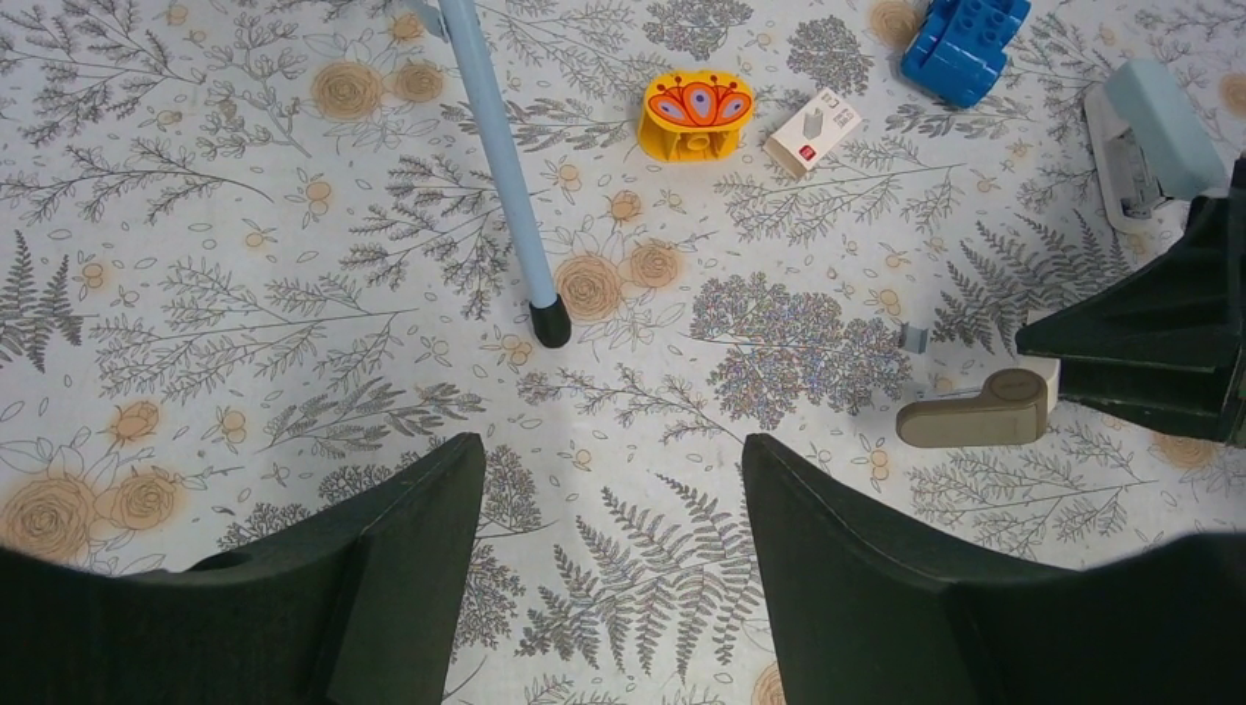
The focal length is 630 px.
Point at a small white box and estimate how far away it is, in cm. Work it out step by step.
Position in the image: (819, 125)
Edge pixels: (779, 164), (844, 102)
Apparent size = sqrt((844 - 779)^2 + (164 - 102)^2) = 90 px
Real size ≈ 5.7 cm
Depth = focal length * real size / apparent size = 630 * 5.7 / 90 = 39.9 cm
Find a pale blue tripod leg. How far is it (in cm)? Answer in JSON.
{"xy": [495, 132], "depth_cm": 26.3}
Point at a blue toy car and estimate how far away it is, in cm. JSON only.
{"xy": [954, 59], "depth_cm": 38.6}
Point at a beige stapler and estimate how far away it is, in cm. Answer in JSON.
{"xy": [996, 417], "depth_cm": 28.9}
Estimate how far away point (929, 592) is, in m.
0.06
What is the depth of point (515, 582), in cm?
31.0
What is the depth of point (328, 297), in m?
0.33
